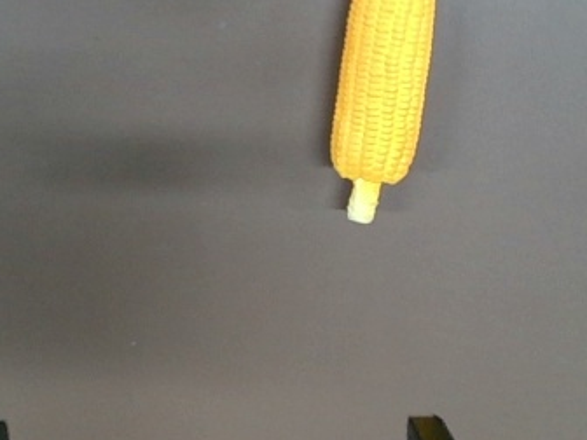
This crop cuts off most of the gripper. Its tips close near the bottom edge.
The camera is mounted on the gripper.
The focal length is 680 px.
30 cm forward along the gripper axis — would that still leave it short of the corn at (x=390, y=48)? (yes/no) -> No.
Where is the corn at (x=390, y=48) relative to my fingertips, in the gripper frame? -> 8.6 cm right, 10.8 cm up, 21.6 cm forward.
